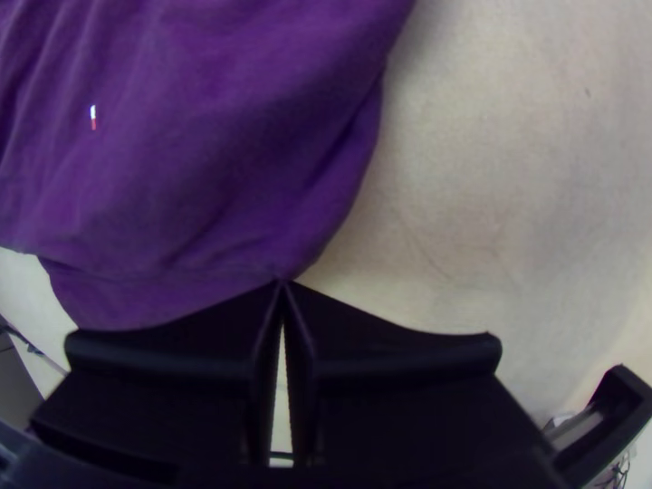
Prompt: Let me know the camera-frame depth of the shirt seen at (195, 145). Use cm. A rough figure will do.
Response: 10cm.

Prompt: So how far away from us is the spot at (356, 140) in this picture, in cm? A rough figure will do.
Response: 10cm.

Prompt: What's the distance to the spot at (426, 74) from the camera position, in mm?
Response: 93mm.

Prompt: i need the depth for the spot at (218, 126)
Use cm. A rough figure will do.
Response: 10cm.

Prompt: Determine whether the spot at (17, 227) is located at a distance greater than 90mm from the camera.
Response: Yes.

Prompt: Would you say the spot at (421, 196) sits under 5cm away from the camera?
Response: No.

